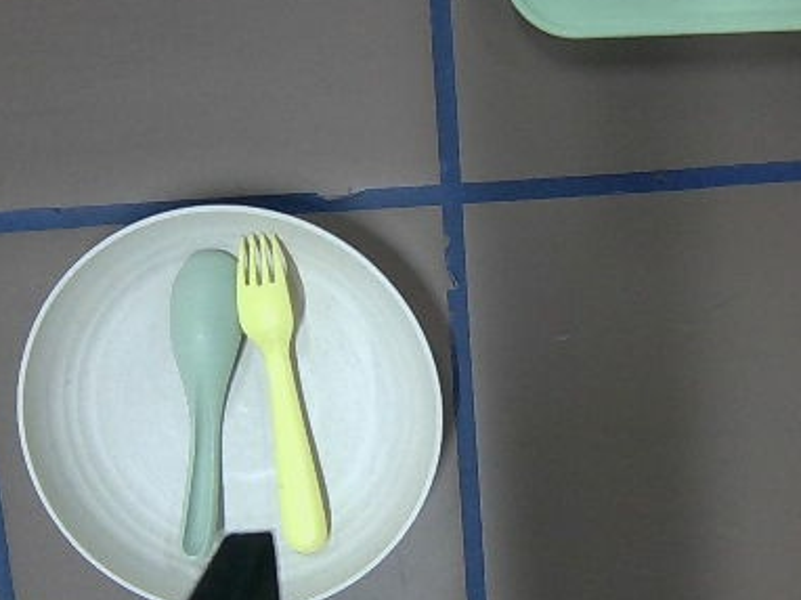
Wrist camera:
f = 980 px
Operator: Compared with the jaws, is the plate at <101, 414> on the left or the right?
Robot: Left.
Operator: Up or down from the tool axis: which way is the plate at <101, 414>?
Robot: Down.
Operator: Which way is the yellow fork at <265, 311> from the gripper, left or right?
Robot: Left.
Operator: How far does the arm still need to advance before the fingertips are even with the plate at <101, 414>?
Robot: About 30.4cm.
